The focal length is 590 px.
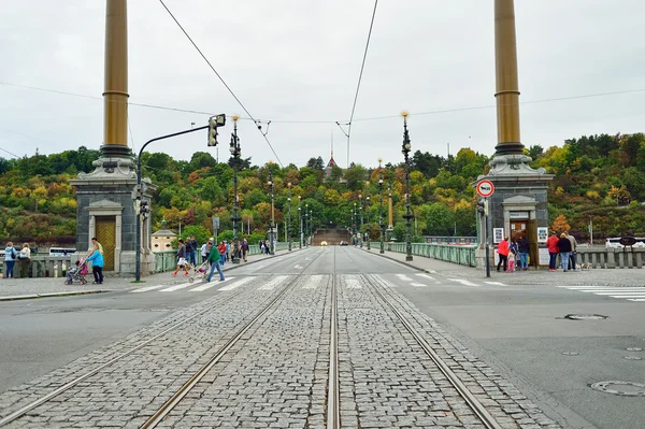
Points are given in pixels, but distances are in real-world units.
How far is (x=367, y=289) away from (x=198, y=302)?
5738mm

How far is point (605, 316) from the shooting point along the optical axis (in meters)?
11.6

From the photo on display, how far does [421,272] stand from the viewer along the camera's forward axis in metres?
27.8

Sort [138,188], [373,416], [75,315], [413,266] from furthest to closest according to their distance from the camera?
[413,266]
[138,188]
[75,315]
[373,416]

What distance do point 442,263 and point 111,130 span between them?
61.3 ft

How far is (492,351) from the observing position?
8.45 meters

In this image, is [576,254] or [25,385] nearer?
[25,385]

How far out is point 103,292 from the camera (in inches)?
754

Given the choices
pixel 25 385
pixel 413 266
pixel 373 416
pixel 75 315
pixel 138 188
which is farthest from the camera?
pixel 413 266

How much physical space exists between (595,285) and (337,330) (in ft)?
38.0

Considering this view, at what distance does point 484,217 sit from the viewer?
2417 cm

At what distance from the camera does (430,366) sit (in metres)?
7.55

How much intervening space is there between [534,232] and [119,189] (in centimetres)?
1786

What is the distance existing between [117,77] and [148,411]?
23975 millimetres

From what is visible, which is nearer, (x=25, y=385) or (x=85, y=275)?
(x=25, y=385)

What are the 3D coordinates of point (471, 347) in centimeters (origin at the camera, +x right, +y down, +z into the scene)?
(219, 196, 873)

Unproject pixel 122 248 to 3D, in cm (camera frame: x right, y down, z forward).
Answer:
(-851, 146, 2525)

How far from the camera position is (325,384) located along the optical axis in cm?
657

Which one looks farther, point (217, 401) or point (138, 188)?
point (138, 188)

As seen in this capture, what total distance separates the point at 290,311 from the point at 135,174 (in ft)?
50.8

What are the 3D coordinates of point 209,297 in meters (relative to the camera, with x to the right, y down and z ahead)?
(-3.25, 2.37, 17.06)

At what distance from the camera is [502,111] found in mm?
27594

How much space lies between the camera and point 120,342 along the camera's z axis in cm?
950
